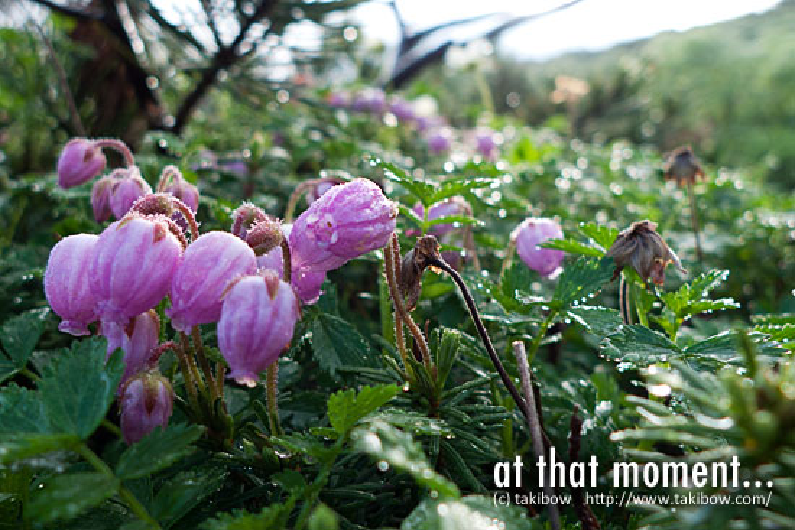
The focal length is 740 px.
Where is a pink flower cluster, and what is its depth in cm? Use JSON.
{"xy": [201, 279], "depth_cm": 5.9}
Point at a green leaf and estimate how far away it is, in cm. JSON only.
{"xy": [401, 455], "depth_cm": 4.9}
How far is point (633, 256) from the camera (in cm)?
7.5
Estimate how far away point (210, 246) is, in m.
0.06
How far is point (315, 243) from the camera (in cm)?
6.4
